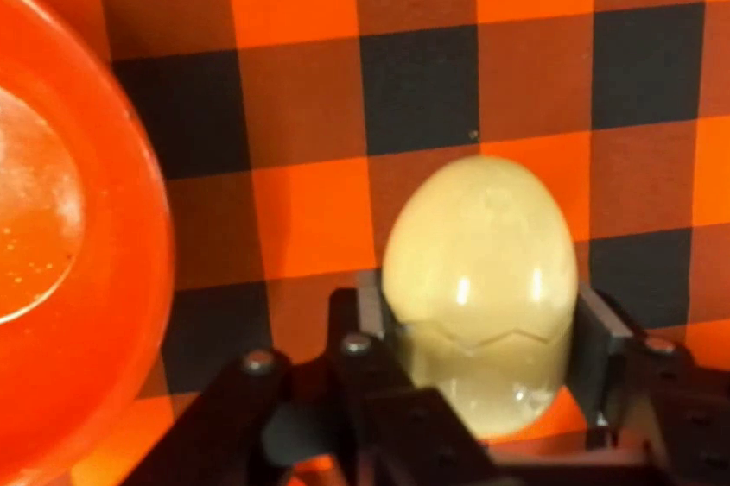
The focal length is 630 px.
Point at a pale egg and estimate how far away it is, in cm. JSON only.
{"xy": [482, 249], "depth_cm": 14.5}
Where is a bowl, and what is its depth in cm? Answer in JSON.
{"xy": [139, 215], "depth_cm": 17.1}
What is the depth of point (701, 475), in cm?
8.6
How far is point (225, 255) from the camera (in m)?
0.225
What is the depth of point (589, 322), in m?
0.142
